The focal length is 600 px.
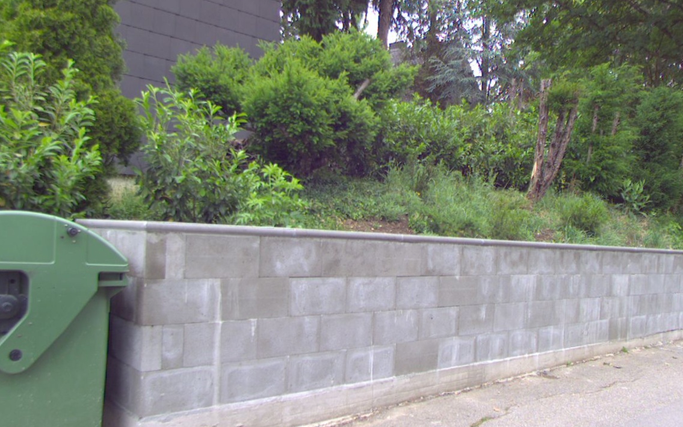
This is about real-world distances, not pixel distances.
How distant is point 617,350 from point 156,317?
5483 millimetres

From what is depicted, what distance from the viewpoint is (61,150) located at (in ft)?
15.2

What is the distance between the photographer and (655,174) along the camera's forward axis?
13.0 m

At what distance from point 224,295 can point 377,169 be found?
17.6 ft

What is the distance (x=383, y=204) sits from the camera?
7.20 metres

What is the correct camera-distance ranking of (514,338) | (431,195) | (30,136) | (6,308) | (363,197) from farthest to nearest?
(431,195) > (363,197) > (514,338) > (30,136) > (6,308)

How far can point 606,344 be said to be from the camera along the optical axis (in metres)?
6.64

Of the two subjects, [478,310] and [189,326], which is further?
[478,310]

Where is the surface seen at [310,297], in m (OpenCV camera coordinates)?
(-0.20, 0.55, 4.02)

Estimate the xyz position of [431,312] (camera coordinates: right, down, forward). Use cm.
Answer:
(73, 77, 478)

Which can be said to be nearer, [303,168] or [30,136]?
[30,136]

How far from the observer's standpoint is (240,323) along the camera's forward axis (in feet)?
12.1

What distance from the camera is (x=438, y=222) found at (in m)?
6.86

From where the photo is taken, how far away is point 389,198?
24.0 ft

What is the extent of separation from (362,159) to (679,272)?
4567mm

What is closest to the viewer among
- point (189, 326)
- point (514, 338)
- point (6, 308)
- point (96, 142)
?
point (6, 308)

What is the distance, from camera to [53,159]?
4706 mm

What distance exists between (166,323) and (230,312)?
40 centimetres

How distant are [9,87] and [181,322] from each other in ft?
8.71

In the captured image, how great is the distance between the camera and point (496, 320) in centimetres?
533

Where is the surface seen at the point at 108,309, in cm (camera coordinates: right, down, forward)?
(-124, 49, 319)

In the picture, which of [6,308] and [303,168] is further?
[303,168]

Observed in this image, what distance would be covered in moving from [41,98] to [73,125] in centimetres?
30
